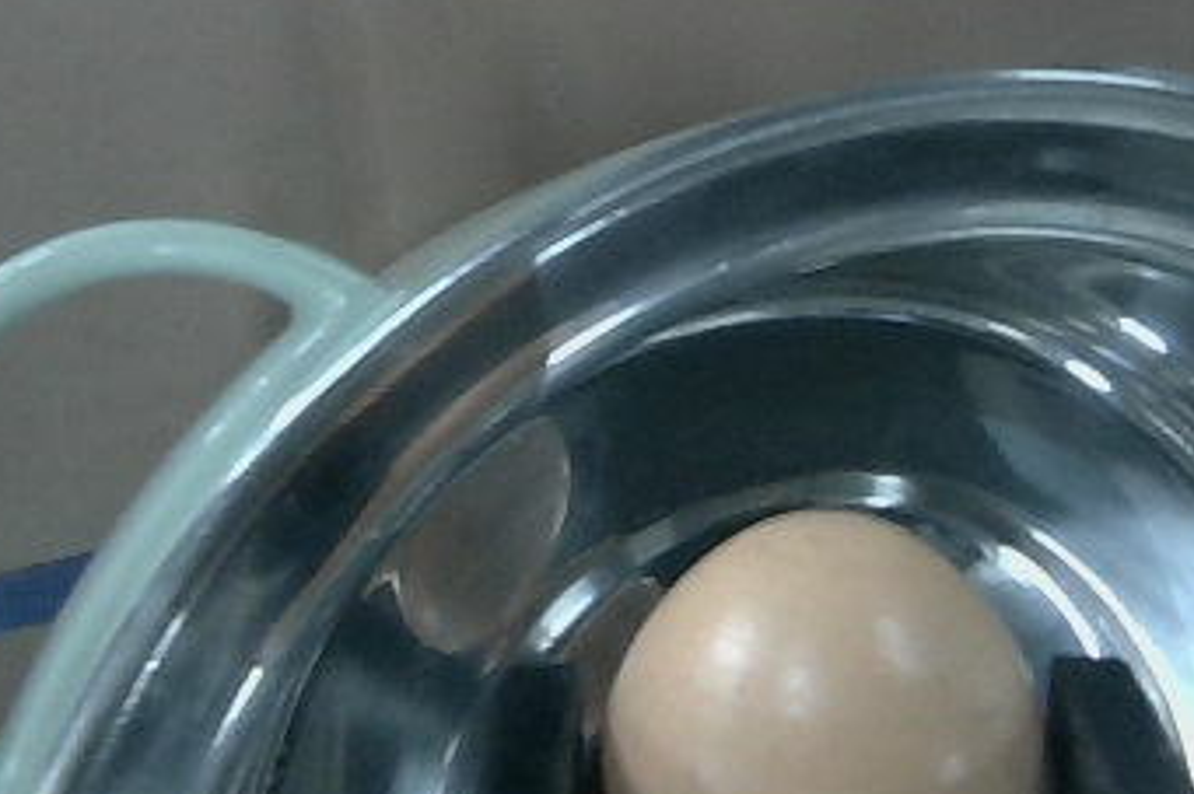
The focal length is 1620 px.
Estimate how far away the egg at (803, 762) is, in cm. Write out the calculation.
Real size ≈ 3.9 cm
Edges: (604, 762), (1041, 762)
Apparent size = 1041 - 604 = 437 px
Depth = focal length × real size / apparent size = 1620 × 3.9 / 437 = 14.5 cm
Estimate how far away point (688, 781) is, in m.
0.139
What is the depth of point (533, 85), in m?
0.310
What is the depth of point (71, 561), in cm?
28.2
